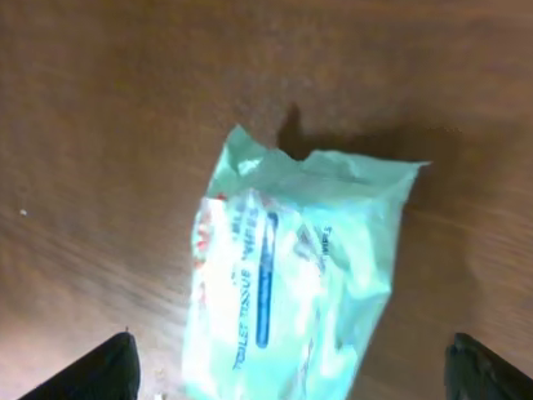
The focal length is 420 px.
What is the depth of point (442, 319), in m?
0.147
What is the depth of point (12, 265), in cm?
29.5
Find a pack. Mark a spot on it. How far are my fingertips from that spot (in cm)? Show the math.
Where the fingertips would meet: at (284, 357), depth ≈ 9.5 cm
Pack: at (296, 289), depth ≈ 13.4 cm
Forward = object depth − fingertip depth = 13.4 − 9.5 = 3.9 cm
Right of the fingertips ≈ 0.4 cm
Down from the fingertips ≈ -0.7 cm
Total distance = √(forward² + right² + down²) = √(3.9² + 0.4² + (-0.7)²) = 4.0 cm
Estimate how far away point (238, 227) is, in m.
0.138
